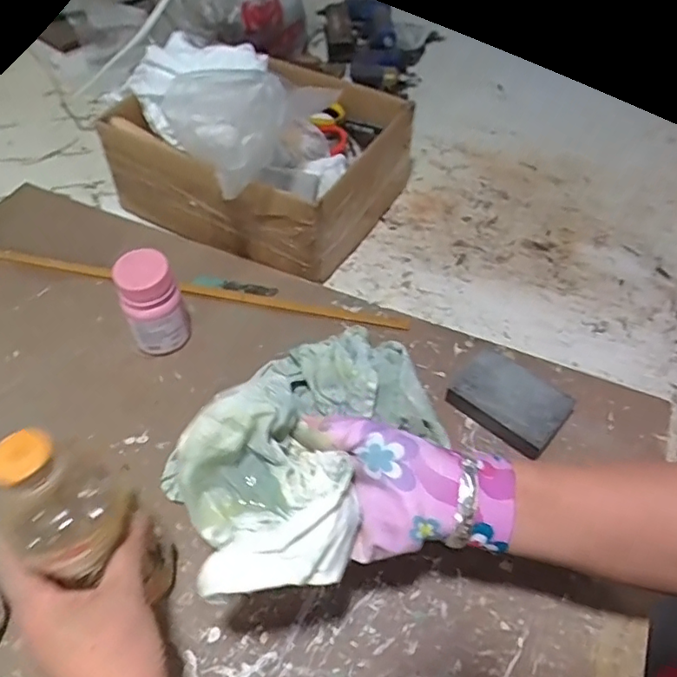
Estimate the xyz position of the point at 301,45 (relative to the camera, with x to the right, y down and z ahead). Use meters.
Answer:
(-0.071, -0.564, 1.096)

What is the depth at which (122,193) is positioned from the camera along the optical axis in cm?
75.1

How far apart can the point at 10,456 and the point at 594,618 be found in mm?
417

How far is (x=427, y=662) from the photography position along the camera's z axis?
0.414 meters

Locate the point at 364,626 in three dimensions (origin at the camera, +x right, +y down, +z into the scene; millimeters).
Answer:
(19, 218, 431)

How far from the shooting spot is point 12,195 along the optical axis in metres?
0.761

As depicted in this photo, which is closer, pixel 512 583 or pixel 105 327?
pixel 512 583

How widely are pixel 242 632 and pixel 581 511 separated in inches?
10.20

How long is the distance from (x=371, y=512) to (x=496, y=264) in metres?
0.422

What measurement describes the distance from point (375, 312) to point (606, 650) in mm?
368

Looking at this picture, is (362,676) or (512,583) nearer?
(362,676)

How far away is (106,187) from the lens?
2.647ft

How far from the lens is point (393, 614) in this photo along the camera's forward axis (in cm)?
43.7

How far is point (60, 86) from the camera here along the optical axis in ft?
3.211

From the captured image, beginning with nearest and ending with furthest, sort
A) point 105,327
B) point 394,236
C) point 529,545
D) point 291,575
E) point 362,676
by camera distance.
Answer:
point 291,575 < point 529,545 < point 362,676 < point 105,327 < point 394,236

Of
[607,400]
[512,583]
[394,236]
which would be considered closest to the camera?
[512,583]

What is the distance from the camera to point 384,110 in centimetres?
77.0

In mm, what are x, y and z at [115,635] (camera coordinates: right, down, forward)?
(-121, 161, 309)

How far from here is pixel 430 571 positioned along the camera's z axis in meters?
0.455

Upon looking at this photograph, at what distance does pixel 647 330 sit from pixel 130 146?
2.060ft

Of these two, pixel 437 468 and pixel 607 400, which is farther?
pixel 607 400

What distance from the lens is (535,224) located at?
0.733 meters

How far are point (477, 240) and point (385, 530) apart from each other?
0.471 meters
